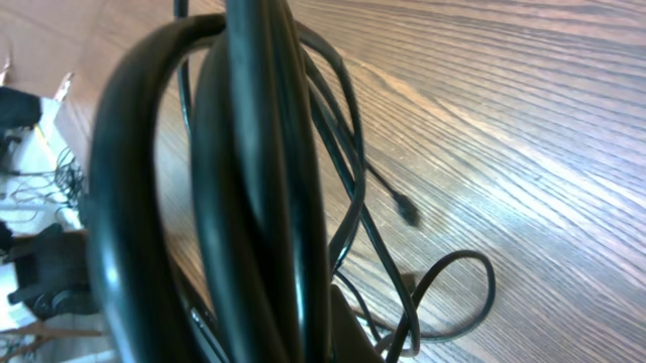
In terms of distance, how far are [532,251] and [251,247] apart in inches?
11.01

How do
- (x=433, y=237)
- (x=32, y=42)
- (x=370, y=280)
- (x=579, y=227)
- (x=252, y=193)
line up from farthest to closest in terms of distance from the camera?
(x=32, y=42) > (x=370, y=280) > (x=433, y=237) > (x=579, y=227) > (x=252, y=193)

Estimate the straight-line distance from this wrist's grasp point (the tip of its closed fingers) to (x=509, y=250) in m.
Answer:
0.239

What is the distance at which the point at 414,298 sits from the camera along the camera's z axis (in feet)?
0.994

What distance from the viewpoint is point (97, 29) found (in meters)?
0.727

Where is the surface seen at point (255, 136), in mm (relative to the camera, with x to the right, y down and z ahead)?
(-12, -8, 63)

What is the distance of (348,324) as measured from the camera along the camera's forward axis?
2.70 inches

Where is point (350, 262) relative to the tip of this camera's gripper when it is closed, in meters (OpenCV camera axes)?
(0.032, 0.052, 0.247)

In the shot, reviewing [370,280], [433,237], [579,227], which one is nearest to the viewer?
[579,227]

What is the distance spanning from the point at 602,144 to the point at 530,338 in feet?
0.529

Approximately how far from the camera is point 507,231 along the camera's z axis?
27.5cm

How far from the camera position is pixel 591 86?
0.849 feet

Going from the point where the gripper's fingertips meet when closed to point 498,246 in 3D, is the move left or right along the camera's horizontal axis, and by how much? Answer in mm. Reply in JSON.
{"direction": "right", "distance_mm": 152}

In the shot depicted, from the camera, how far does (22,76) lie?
0.712 meters

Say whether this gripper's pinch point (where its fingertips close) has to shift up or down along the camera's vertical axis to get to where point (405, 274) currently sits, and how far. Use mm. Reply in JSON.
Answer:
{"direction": "down", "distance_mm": 56}

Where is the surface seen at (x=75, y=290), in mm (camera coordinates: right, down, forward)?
(-265, 120, 351)

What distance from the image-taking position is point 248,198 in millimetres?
61

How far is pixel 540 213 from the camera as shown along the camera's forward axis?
0.868 feet

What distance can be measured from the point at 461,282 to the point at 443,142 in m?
0.129

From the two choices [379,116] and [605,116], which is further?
[379,116]

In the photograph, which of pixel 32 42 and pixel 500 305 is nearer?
pixel 500 305

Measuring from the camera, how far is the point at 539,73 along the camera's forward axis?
0.913 feet

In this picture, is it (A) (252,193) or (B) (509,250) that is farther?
(B) (509,250)

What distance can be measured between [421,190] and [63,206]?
9.557 feet

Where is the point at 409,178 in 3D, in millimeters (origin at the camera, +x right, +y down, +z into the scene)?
(88, -1, 323)

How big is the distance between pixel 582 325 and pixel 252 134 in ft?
0.981

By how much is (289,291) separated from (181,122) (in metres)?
0.518
